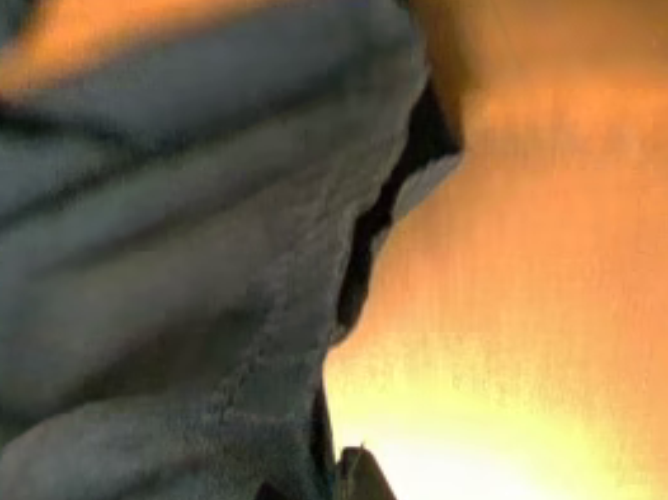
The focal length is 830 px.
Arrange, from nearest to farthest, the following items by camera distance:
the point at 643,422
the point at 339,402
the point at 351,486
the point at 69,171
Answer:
the point at 351,486 → the point at 643,422 → the point at 339,402 → the point at 69,171

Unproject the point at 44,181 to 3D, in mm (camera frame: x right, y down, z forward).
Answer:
(-114, -27, 320)

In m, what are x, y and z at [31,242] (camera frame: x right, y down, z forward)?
(-0.119, -0.003, 0.321)

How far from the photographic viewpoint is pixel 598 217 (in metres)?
0.27

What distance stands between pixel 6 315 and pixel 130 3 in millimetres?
132

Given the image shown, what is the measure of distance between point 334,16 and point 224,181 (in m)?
0.07

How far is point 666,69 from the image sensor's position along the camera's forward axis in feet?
0.87

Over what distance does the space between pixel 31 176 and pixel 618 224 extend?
21.9 cm

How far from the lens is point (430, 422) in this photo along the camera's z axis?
28.3 cm

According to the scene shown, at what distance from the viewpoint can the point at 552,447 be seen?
27.3 centimetres

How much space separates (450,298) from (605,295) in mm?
50

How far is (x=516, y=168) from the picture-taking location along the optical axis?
0.909 ft

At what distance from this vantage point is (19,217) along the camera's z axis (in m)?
0.32

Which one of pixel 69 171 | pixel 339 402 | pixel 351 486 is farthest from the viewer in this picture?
pixel 69 171

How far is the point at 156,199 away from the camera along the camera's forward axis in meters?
0.31

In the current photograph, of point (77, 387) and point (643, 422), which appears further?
point (77, 387)

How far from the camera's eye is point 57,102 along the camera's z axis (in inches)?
12.61

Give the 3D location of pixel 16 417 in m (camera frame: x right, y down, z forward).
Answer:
(-0.122, 0.064, 0.316)

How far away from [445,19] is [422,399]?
0.13 m

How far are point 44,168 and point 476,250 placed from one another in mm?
169

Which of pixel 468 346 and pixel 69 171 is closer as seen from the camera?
pixel 468 346

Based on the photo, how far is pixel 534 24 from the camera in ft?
0.91

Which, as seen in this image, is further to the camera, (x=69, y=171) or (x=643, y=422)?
(x=69, y=171)
